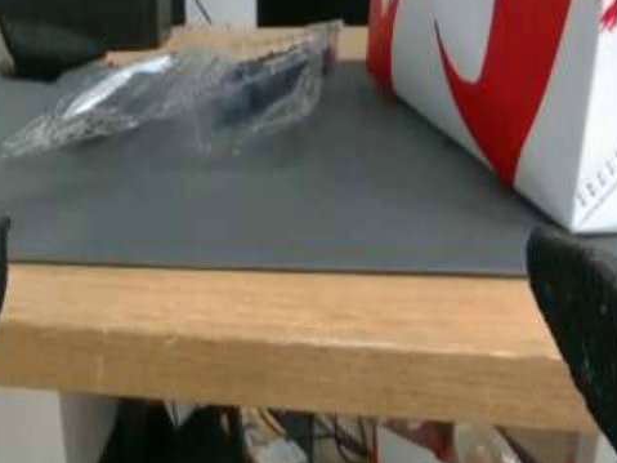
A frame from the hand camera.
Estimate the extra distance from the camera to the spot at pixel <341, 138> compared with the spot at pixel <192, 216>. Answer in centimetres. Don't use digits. Eleven centimetres
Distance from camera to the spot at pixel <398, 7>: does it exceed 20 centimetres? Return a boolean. True
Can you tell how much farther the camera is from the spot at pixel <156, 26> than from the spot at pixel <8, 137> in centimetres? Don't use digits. Thirty-one centimetres
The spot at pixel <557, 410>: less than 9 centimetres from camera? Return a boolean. False
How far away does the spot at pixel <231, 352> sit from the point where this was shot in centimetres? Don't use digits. Twenty-two centimetres
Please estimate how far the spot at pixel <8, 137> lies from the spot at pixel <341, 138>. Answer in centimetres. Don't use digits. Twenty-three centimetres
